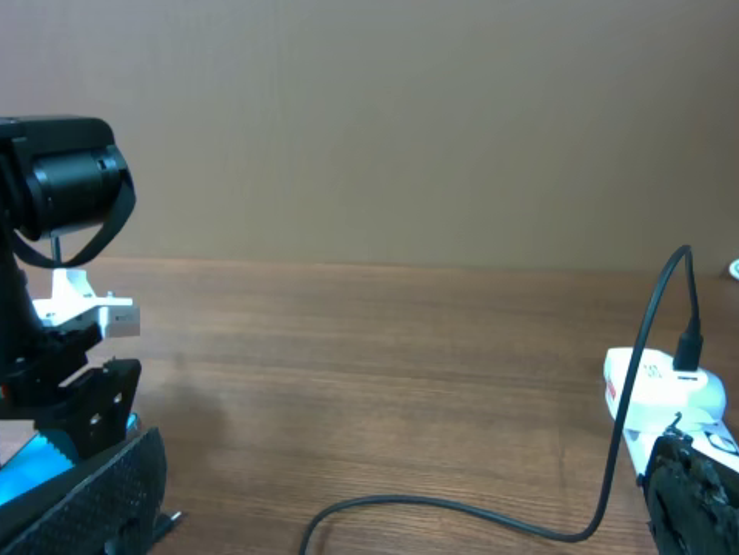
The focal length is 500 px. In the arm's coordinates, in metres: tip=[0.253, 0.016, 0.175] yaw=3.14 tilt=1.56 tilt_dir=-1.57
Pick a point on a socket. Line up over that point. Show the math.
Socket: pixel (664, 392)
Where the gripper would land: below the picture
Gap right in the picture ≈ 0.166 m
Gap up in the picture ≈ 0.191 m
Picture right, in the arm's axes = (cos(yaw), sin(yaw)) = (cos(3.14), sin(3.14)) = (-1.000, 0.002)
Picture up, in the arm's axes = (-sin(yaw), cos(yaw)) = (-0.002, -1.000)
Move = gap right · picture right + gap up · picture up = 0.166 · (-1.000, 0.002) + 0.191 · (-0.002, -1.000) = (-0.166, -0.191) m
New position = tip + move = (0.253, 0.016) + (-0.166, -0.191) = (0.087, -0.175) m
Distance to move = √((-0.166)² + (-0.191)²) = 0.253 m
Lined up before the move (within 0.02 m)? 0.253 ≥ 0.02, so no
